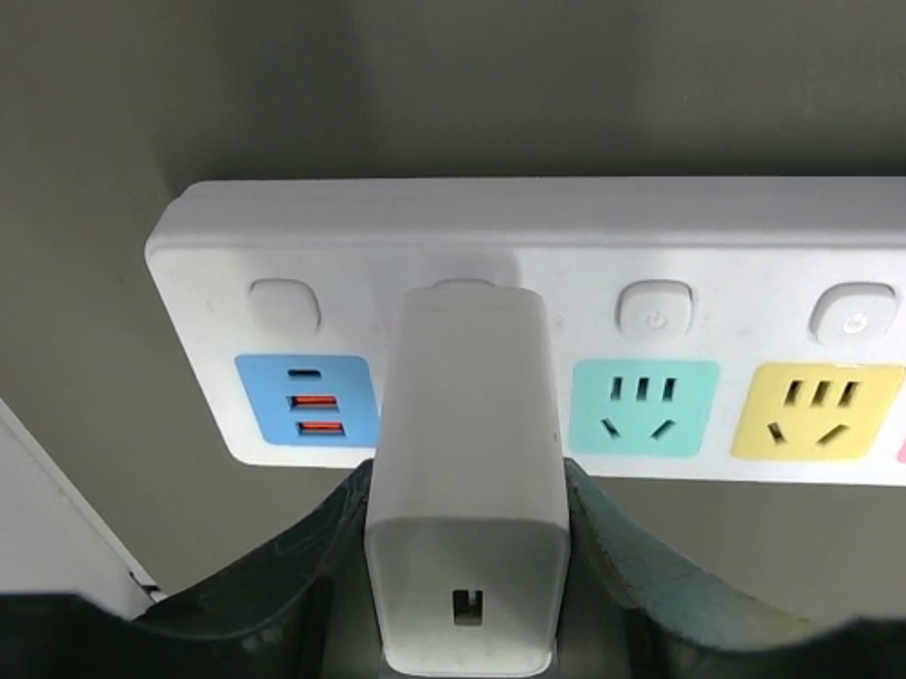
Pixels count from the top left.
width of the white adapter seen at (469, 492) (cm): 3.0
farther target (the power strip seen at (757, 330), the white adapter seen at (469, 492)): power strip
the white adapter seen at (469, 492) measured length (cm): 7.4
